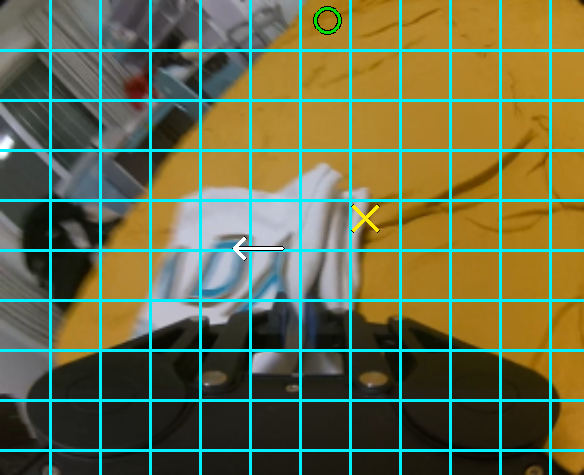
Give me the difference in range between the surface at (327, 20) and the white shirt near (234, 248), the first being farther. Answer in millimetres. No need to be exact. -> 640 mm
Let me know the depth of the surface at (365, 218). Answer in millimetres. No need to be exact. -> 205 mm
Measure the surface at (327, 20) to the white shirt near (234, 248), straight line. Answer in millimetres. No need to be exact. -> 1153 mm
